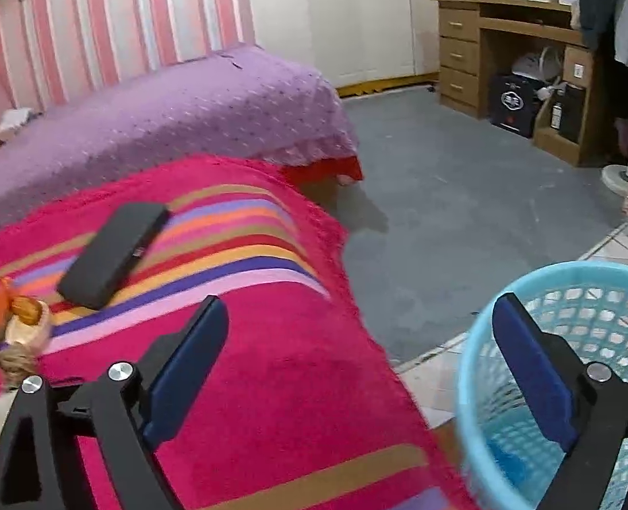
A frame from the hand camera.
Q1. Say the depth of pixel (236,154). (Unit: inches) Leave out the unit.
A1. 39.5

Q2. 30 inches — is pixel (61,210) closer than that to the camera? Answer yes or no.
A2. Yes

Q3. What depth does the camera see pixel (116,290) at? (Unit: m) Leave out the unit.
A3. 0.305

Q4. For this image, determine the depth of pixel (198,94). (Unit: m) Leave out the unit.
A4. 1.024

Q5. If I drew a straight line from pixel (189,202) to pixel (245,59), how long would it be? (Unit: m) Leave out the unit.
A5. 1.382

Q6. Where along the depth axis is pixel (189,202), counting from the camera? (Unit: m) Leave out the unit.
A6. 0.400

